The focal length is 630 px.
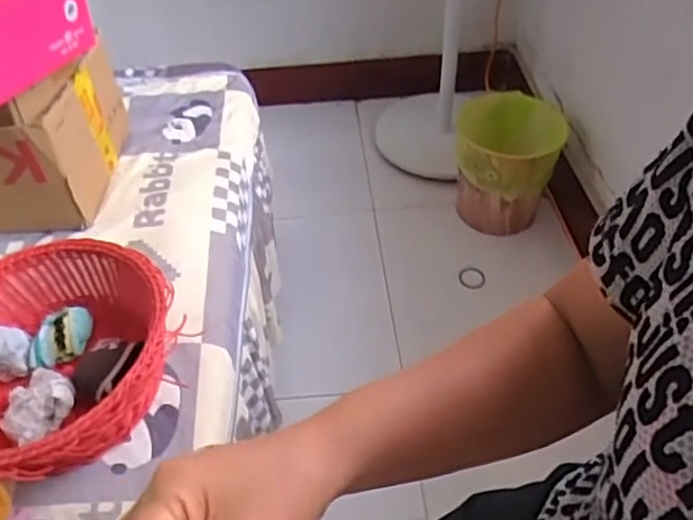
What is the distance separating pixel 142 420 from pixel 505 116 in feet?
3.500

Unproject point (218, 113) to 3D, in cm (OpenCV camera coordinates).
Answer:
(-22.1, -25.2, 107.3)

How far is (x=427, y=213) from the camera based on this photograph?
151.0 centimetres

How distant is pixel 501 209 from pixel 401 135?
423 mm

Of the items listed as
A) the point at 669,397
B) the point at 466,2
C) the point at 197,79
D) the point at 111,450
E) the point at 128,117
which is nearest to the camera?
the point at 669,397

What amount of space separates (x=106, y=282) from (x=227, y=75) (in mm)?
544

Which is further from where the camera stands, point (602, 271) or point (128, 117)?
point (128, 117)

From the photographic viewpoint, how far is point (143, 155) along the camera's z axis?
3.273 ft

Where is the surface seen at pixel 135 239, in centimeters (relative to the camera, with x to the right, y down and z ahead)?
(-28.8, -2.8, 85.6)

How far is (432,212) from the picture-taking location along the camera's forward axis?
1512mm

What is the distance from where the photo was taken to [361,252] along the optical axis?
60.42 inches

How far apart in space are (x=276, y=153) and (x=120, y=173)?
70.3 centimetres

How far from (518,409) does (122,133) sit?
32.54 inches

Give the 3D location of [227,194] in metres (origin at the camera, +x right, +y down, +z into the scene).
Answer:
(-0.178, -0.098, 0.941)

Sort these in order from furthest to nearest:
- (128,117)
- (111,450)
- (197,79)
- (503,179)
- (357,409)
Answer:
(503,179)
(197,79)
(128,117)
(111,450)
(357,409)

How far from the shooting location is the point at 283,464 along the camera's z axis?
31.2 cm

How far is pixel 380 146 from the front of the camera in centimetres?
169.1

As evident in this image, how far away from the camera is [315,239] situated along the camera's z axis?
148.2cm

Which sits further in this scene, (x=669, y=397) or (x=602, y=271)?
(x=602, y=271)

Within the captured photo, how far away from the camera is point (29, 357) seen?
2.338 ft

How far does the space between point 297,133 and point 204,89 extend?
0.586 meters

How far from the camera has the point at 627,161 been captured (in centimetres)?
145.7
